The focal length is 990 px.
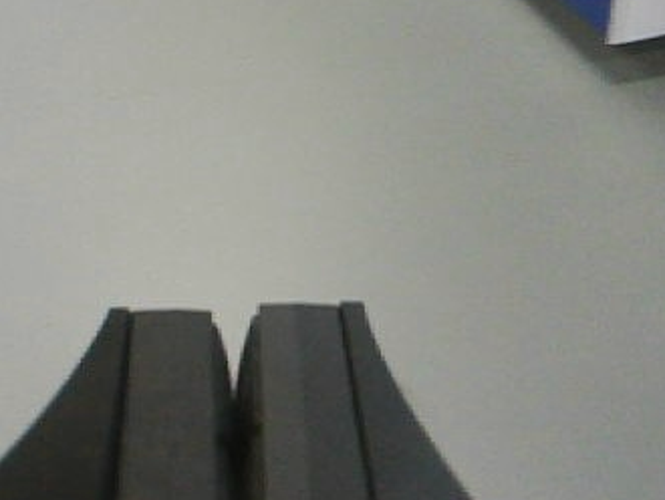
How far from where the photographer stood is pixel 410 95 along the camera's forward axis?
1712 mm

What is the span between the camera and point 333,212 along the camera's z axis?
1486 millimetres

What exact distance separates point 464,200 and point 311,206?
22.7 cm

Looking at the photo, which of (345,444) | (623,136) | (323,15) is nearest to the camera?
(345,444)

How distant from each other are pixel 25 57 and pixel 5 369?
2.594ft

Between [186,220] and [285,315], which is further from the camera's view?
[186,220]

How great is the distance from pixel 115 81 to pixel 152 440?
1.738 m

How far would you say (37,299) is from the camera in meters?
1.360

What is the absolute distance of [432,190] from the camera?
152.3 centimetres

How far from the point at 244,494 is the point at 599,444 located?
114.1 centimetres

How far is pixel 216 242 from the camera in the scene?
1.443 meters

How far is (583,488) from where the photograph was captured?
1.151 m

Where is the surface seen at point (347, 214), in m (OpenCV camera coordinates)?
(0.022, -0.052, 1.486)

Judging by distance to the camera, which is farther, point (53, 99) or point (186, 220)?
point (53, 99)

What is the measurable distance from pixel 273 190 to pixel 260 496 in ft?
4.714

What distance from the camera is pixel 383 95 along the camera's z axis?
171.3 cm

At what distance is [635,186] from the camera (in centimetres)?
152.1

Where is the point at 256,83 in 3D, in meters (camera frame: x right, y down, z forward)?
(-0.133, -0.295, 1.750)

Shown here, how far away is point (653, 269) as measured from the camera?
1.393 m

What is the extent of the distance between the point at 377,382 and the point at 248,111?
5.244 ft

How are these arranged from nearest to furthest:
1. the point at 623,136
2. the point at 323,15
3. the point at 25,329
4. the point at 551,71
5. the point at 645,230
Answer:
the point at 25,329, the point at 645,230, the point at 623,136, the point at 551,71, the point at 323,15

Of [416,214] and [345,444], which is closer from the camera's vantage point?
[345,444]

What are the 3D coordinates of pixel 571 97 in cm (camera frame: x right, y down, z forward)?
(39.7, -25.6, 169.4)
